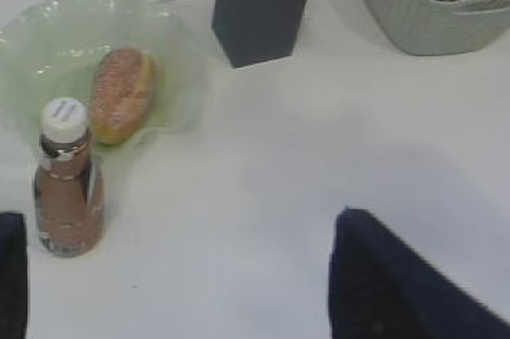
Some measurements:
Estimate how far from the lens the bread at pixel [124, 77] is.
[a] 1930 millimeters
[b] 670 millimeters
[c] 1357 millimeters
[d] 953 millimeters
b
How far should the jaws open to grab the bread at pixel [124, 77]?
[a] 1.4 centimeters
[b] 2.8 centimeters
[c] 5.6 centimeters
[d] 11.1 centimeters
c
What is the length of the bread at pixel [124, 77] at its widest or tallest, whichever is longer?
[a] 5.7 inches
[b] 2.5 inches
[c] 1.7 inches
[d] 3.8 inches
d
